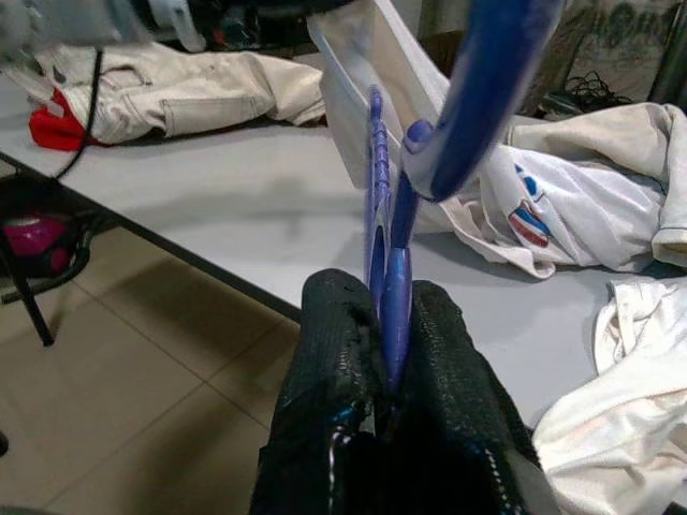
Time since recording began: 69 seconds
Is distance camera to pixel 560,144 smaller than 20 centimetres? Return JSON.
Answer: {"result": false}
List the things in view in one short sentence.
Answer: A blue hanger held by a black gripper, several pale garments, a light-coloured table, some red fabric, a dark cable and a tiled floor are in view.
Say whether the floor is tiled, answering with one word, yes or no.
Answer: Yes
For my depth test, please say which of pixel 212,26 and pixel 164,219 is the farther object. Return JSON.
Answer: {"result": "pixel 164,219"}
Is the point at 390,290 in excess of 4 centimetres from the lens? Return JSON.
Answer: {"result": true}
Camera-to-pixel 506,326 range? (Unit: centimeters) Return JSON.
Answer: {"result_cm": 29.8}
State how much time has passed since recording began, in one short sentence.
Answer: 69 seconds have passed since recording began.
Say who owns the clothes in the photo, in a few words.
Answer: Can't tell from the photo.
